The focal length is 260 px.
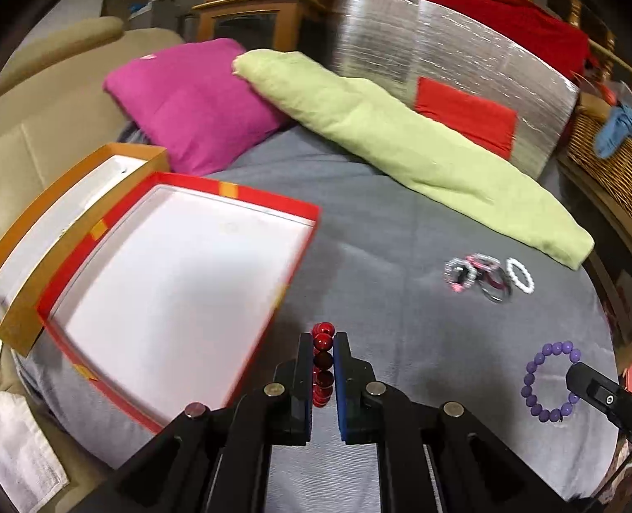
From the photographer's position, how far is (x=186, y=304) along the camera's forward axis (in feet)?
0.676

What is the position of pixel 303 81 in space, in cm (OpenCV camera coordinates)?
(-2.1, -30.1, 36.0)

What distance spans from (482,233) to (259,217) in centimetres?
37.1

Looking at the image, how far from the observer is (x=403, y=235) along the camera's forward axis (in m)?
0.328

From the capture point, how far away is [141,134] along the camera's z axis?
39.1 cm

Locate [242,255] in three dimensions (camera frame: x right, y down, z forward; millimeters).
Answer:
(-75, -2, 254)

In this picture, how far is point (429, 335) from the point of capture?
0.734ft

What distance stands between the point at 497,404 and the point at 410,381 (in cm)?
10.9

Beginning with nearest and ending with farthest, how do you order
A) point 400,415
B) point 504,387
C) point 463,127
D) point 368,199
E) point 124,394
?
point 400,415 < point 124,394 < point 504,387 < point 368,199 < point 463,127

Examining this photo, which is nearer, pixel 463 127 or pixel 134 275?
pixel 134 275

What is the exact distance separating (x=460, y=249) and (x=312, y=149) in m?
0.317

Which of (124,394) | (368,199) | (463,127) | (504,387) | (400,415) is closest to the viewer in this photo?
(400,415)

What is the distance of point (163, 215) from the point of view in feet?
0.933

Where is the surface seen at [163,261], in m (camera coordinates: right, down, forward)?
(-0.161, 0.003, 0.236)

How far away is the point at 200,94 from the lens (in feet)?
1.133

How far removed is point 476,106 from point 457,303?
2.725ft

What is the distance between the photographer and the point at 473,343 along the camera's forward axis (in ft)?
0.729

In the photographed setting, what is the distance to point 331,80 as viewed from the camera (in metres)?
0.376

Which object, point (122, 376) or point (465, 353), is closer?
point (122, 376)

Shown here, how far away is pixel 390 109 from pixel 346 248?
1.278 ft

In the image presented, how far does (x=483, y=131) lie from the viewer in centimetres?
67.9

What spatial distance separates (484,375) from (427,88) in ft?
3.047

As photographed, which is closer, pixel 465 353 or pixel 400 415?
pixel 400 415
